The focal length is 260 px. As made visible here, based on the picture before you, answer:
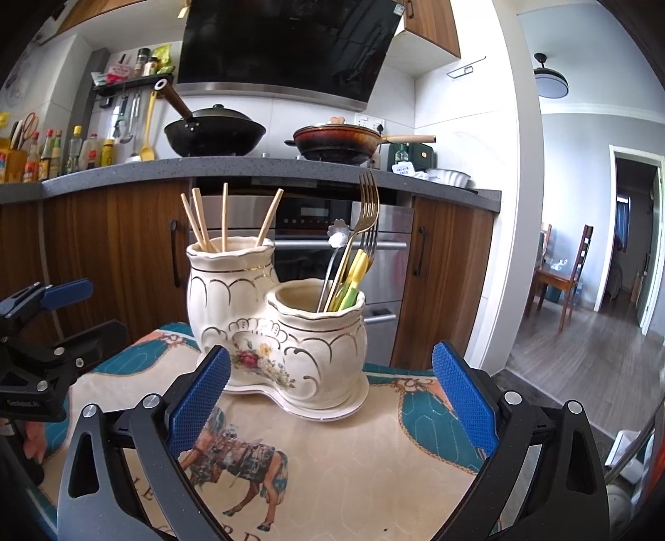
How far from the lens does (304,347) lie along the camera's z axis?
183mm

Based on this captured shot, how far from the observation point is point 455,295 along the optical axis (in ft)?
2.918

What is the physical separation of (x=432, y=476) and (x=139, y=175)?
67.3 cm

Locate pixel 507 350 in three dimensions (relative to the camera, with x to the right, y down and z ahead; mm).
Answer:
(872, 375, 1022)

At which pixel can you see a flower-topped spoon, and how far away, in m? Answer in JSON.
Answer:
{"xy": [338, 235], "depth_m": 0.255}

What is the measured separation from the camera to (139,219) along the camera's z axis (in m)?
0.450

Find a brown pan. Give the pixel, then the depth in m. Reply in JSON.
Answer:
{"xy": [337, 142], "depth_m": 0.765}

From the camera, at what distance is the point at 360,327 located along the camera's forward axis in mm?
209

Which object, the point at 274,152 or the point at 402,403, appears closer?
the point at 402,403

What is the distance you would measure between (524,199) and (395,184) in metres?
0.602

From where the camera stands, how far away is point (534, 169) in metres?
0.760

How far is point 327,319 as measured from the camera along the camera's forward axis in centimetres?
18.0

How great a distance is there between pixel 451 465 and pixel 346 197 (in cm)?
64.6

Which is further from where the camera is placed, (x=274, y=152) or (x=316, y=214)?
(x=274, y=152)

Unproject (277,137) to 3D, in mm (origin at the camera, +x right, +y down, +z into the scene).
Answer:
(-251, -625, 1025)

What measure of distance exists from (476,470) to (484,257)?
935mm

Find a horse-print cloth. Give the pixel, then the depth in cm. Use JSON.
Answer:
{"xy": [358, 462], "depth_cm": 16.9}

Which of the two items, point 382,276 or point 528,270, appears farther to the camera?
point 528,270

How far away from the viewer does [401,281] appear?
30.11 inches

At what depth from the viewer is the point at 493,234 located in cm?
88.0

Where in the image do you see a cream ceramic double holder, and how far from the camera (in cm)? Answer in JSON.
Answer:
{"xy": [283, 329], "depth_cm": 18.9}

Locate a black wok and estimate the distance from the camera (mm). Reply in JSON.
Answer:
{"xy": [214, 133], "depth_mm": 623}
